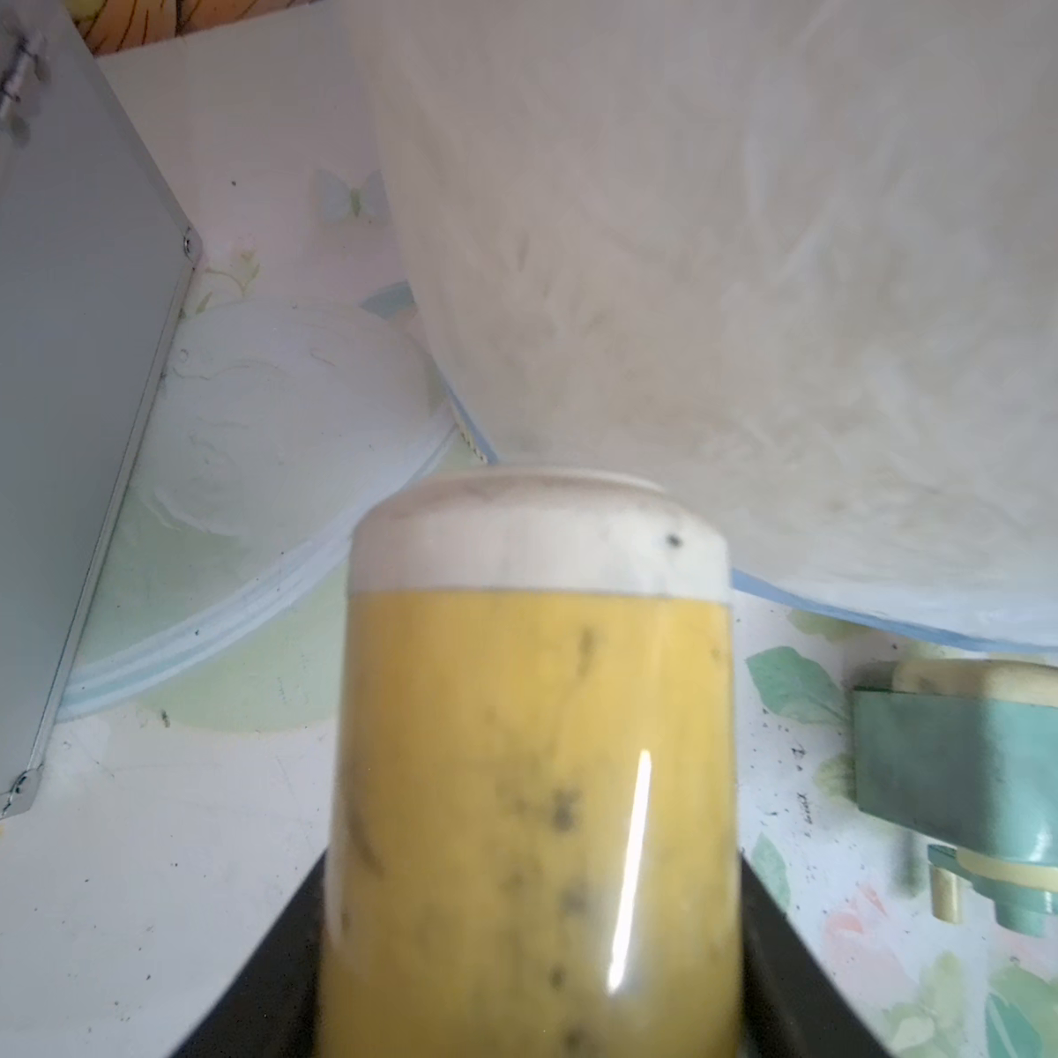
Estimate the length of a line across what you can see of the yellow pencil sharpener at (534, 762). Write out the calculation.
True size ≈ 4.6 cm
Opposite edges: (337, 762), (734, 762)
Apparent size = 734 - 337 = 397 px
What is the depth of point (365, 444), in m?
0.293
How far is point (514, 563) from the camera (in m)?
0.061
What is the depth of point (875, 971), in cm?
26.2
